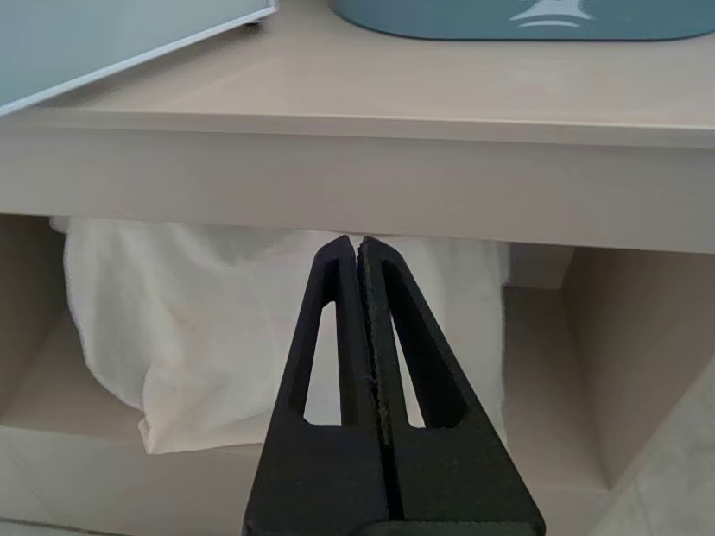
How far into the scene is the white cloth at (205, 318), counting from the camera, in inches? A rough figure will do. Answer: 26
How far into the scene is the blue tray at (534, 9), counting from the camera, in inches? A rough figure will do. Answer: 17
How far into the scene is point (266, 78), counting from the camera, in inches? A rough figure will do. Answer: 16
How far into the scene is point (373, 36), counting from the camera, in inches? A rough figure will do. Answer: 18
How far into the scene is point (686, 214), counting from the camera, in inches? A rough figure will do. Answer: 17
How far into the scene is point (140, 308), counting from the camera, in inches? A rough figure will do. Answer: 26
